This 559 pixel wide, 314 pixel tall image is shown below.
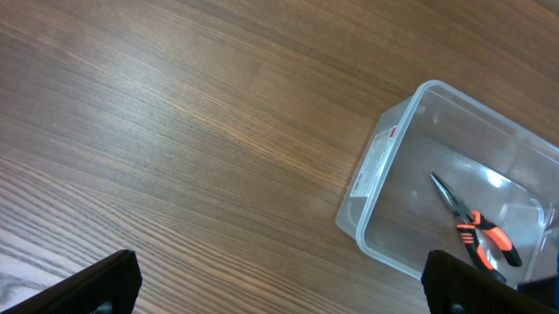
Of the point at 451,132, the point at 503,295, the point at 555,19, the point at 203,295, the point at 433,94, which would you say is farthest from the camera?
the point at 555,19

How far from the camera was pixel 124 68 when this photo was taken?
0.35m

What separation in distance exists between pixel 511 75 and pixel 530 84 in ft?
0.11

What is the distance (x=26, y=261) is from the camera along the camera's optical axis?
31.7 cm

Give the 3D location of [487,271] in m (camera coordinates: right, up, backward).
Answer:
(0.271, -0.150, -0.384)

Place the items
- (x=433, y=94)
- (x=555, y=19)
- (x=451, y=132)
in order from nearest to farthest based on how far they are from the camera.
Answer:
(x=433, y=94) → (x=451, y=132) → (x=555, y=19)

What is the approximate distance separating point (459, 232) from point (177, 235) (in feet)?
1.16

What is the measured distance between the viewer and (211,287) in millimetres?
342

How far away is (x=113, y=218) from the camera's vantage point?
1.090ft

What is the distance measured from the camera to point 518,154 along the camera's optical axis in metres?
0.34

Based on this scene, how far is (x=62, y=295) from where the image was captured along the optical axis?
0.07 metres

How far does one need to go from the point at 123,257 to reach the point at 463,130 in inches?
14.87

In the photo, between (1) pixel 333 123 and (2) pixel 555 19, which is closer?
(1) pixel 333 123

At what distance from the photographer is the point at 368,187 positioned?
0.29 meters

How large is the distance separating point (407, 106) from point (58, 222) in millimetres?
382

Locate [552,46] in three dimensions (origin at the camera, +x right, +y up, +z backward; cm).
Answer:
(40.4, 16.3, -43.5)

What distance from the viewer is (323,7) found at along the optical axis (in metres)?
0.39

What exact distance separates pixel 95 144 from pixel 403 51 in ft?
1.30

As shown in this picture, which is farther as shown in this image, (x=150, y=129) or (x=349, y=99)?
(x=349, y=99)

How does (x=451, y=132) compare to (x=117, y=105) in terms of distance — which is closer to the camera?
(x=117, y=105)

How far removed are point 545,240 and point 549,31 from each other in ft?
1.00

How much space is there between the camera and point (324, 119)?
0.38 metres

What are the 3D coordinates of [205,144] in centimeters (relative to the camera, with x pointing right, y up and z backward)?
(-8.6, 1.4, -35.2)
